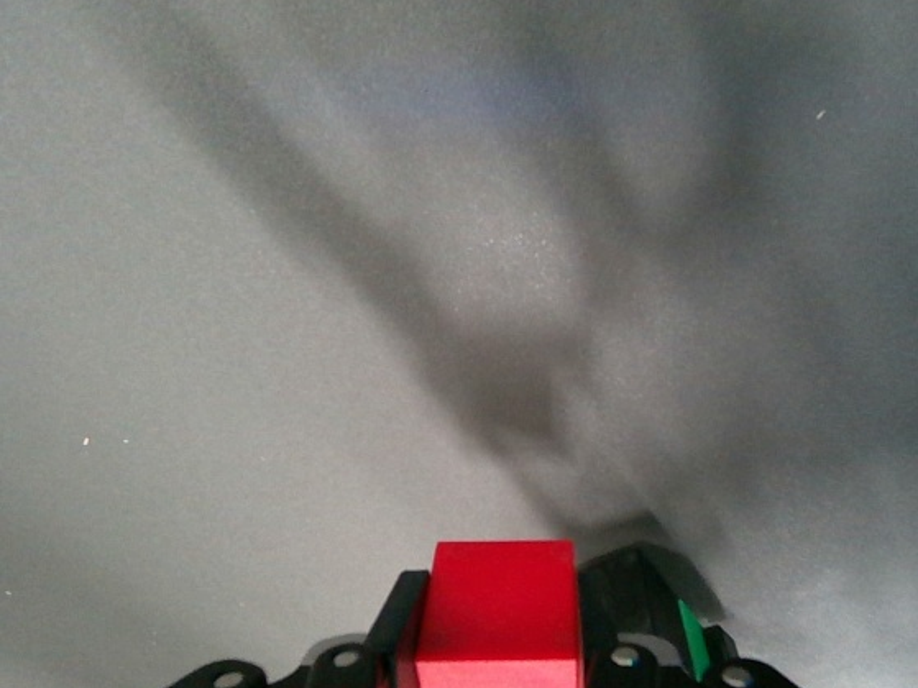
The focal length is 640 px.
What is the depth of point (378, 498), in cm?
21.1
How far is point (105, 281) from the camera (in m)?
0.164
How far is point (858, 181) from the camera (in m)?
0.144
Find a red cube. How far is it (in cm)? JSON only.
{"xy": [498, 652], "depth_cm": 12.6}
